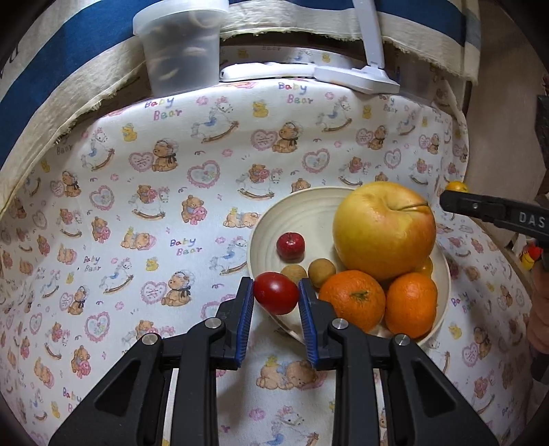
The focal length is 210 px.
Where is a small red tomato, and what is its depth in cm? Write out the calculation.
Pixel: (275, 291)
Endpoints: (257, 276), (293, 308)
Apparent span = √((293 − 257)² + (308 − 276)²) = 48 px
Physical span ≈ 2.7 cm
Distance = focal length × physical span / apparent span = 210 × 2.7 / 48 = 11.8 cm
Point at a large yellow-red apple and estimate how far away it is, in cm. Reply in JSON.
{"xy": [384, 225], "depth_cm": 12.7}
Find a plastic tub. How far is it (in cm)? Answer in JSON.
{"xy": [191, 59], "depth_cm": 14.3}
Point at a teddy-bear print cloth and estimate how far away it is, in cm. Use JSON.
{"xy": [124, 236], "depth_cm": 21.0}
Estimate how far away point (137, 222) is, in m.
0.21
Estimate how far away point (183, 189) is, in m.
0.22
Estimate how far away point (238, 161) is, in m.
0.22
